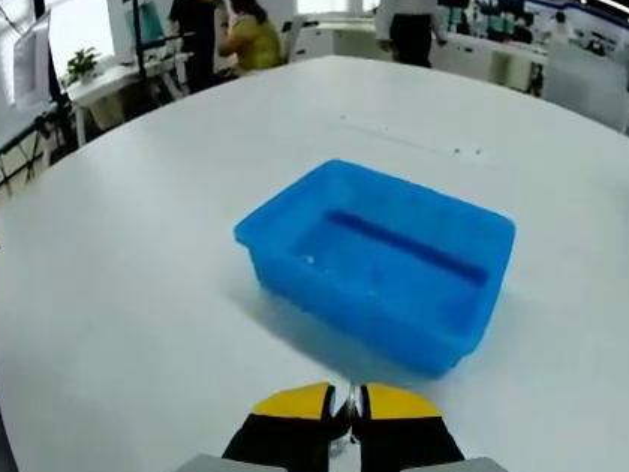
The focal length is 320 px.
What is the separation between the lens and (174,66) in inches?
71.34

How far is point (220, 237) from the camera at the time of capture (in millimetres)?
290

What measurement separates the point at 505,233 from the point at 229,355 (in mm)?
211

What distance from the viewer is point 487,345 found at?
0.185 meters

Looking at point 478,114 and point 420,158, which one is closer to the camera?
point 420,158

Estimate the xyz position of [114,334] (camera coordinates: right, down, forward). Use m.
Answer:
(-0.161, 0.079, 0.208)

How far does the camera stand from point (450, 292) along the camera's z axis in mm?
219

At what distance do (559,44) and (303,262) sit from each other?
5.150 ft

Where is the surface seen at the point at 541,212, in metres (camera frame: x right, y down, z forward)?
(0.252, -0.026, 0.288)

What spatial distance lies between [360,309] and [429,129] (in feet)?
1.270

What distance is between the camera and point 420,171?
0.360 meters

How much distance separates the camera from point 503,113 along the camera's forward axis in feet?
1.763

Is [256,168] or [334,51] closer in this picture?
[256,168]

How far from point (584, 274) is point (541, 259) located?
5.1 cm

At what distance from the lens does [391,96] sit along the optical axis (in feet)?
1.967

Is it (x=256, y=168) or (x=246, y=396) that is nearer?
(x=246, y=396)

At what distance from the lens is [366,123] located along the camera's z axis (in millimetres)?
481

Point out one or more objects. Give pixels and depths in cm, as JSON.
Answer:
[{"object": "container", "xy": [378, 259], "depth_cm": 25.0}]
